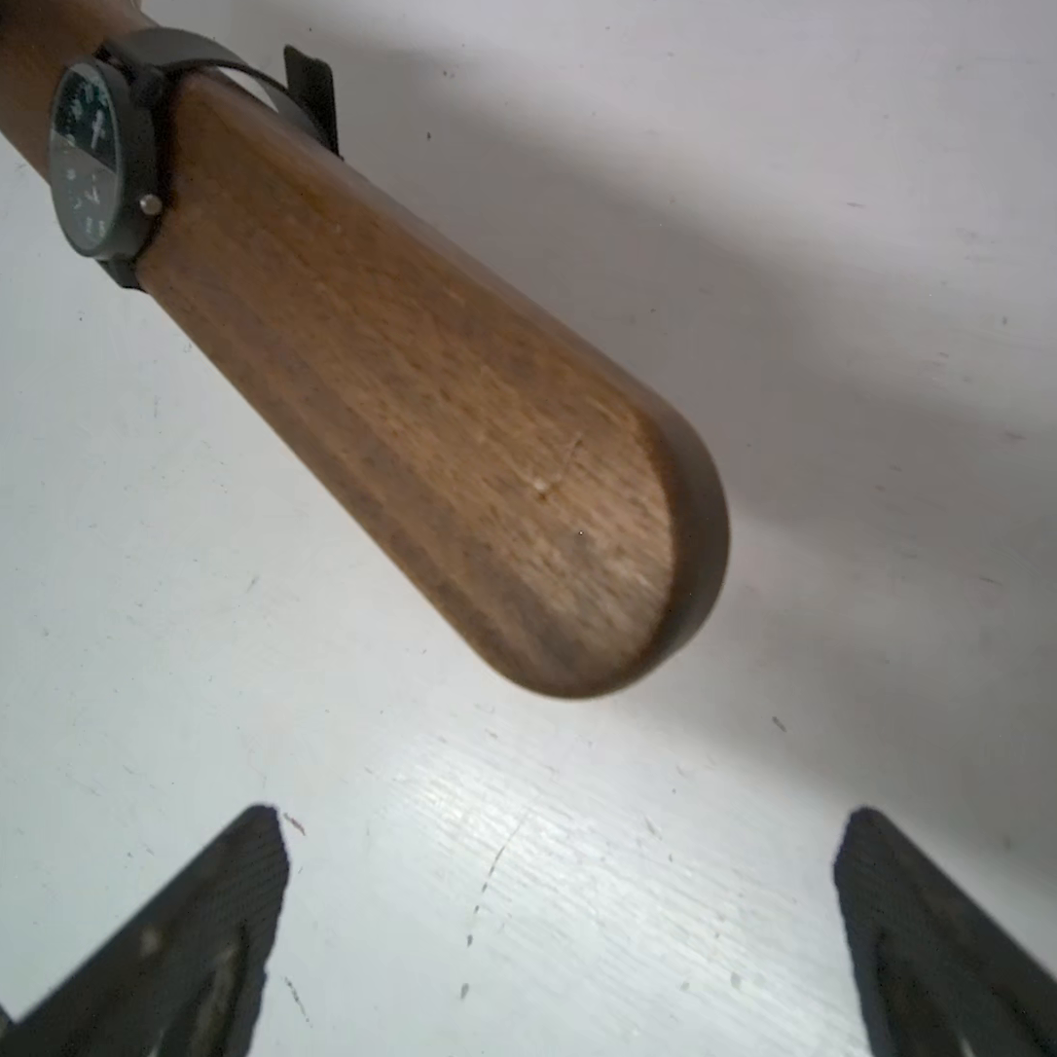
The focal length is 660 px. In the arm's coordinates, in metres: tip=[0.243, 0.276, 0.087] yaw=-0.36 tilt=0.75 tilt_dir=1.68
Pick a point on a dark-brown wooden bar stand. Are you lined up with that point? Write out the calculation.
Dark-brown wooden bar stand: pixel (379, 368)
Going straight down, the gripper lands at: (673, 744)
Gap right in the picture ≈ -0.032 m
Gap up in the picture ≈ 0.070 m
Picture right, in the arm's axes = (cos(yaw), sin(yaw)) = (cos(-0.36), sin(-0.36)) = (0.936, -0.352)
Picture up, in the arm's axes = (-sin(yaw), cos(yaw)) = (0.352, 0.936)
Move = gap right × picture right + gap up × picture up = -0.032 × (0.936, -0.352) + 0.070 × (0.352, 0.936) = (-0.005, 0.077) m
Target = tip + move = (0.243, 0.276) + (-0.005, 0.077) = (0.238, 0.353) m
Length of the move = √((-0.005)² + 0.077²) = 0.077 m
Lined up (within 0.02 m)? 0.077 ≥ 0.02, so no
